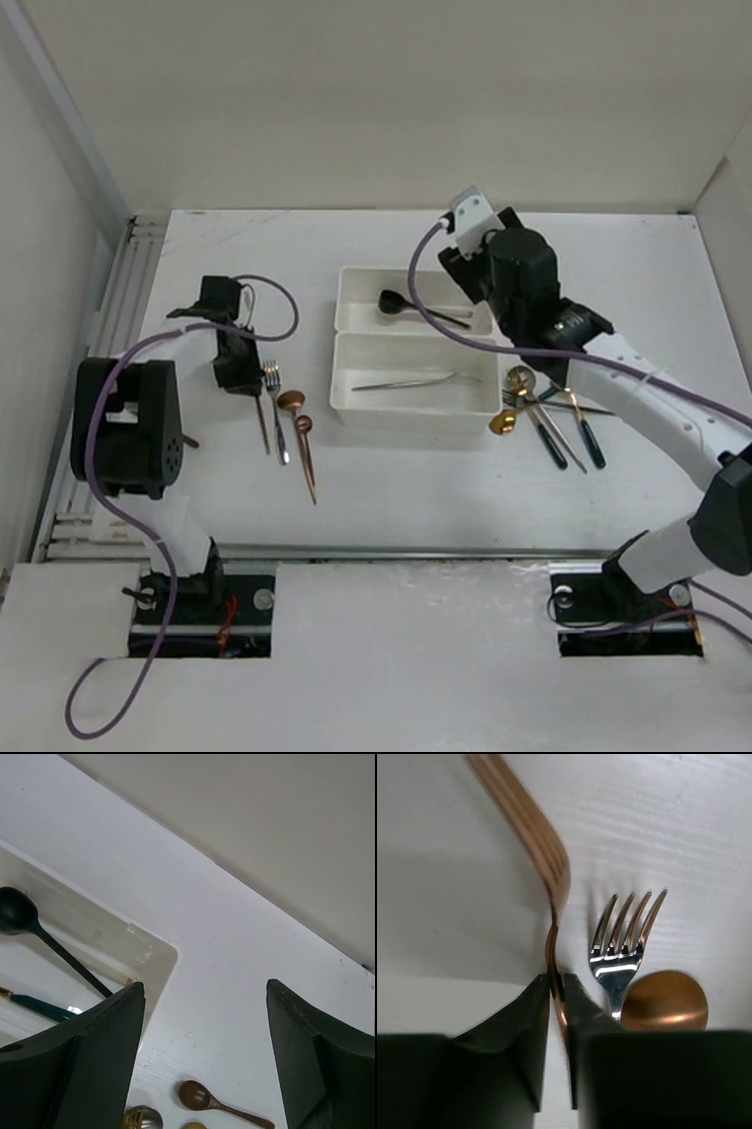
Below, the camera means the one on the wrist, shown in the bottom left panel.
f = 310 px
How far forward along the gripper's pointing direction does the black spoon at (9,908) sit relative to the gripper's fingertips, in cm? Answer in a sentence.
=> The axial distance from the jaws to the black spoon at (9,908) is 15.0 centimeters.
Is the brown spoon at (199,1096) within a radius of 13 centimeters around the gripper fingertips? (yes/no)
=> no
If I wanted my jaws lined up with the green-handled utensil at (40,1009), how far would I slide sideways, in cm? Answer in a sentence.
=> The side offset from the fingertips to the green-handled utensil at (40,1009) works out to 18.2 centimeters left.
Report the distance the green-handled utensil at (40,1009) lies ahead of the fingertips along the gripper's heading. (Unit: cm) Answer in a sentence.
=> In the gripper's forward direction, the gap from the tips to the green-handled utensil at (40,1009) measures 8.2 centimeters.
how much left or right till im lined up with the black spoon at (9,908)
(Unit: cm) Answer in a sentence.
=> Relative to the jaws, the side-to-side position of the black spoon at (9,908) is 20.3 centimeters left.
